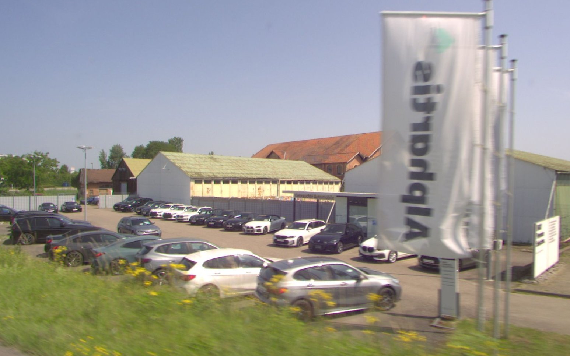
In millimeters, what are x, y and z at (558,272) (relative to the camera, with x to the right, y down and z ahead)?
(11226, 3746, 14294)

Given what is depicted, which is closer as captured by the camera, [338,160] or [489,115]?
[489,115]

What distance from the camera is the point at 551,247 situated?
14.7 metres

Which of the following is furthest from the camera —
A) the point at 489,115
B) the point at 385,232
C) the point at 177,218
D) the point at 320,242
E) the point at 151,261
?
the point at 177,218

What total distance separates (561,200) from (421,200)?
2256cm

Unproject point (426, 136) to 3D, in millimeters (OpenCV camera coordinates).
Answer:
(2152, -610, 5431)

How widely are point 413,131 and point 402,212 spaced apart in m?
1.23

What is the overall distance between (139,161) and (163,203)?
86.4 ft

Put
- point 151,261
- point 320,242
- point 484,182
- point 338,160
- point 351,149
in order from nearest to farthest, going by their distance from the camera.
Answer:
point 484,182 → point 151,261 → point 320,242 → point 338,160 → point 351,149

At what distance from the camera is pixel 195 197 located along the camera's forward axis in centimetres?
4645

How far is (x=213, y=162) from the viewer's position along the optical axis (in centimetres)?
5558

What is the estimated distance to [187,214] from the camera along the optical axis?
3753 cm

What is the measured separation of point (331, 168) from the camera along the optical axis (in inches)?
2819

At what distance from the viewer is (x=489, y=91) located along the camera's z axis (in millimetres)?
5324

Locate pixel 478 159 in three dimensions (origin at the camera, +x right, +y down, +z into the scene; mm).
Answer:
(3527, -322, 6440)

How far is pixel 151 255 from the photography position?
12.7 meters

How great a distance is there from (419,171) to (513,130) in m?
3.83

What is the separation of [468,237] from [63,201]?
60375mm

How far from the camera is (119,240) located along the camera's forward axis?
1565 cm

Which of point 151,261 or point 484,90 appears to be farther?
point 151,261

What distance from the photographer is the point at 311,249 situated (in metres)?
20.4

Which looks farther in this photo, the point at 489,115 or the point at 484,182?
the point at 489,115

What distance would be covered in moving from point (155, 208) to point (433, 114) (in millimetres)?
41545
